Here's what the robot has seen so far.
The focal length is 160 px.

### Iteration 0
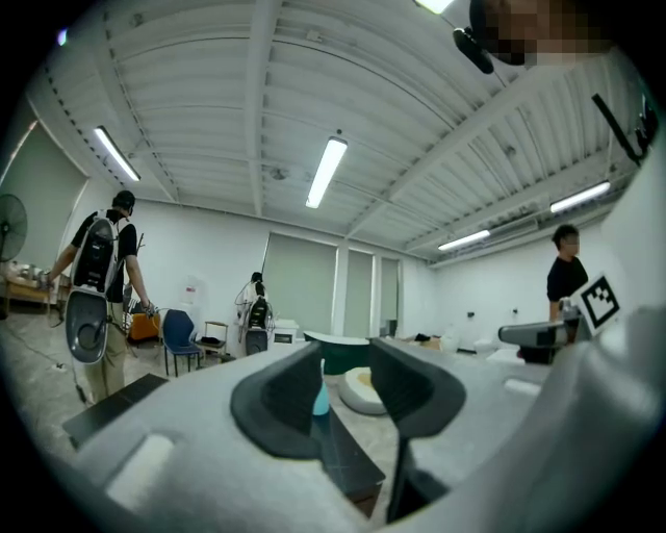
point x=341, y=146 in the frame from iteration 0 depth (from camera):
1.3 meters
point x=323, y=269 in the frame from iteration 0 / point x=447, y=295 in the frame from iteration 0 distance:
3.8 meters

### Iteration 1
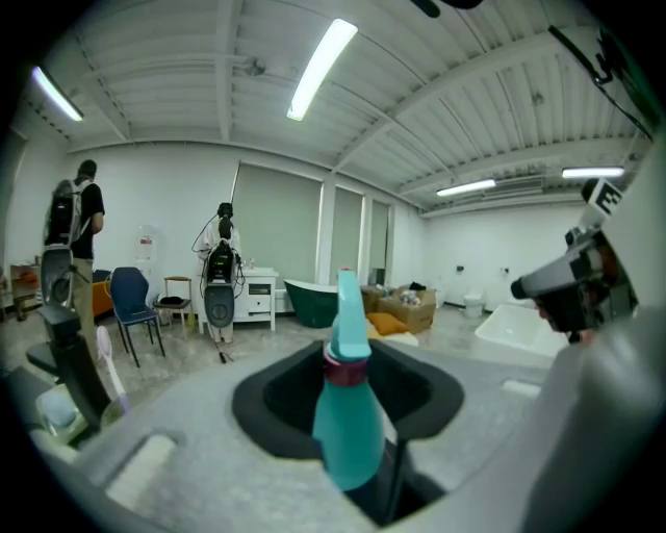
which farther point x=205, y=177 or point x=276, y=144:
point x=276, y=144
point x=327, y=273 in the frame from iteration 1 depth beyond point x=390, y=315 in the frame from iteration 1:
0.8 meters
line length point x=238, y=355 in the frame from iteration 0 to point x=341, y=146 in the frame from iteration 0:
2.9 meters
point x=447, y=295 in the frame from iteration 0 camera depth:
4.2 meters
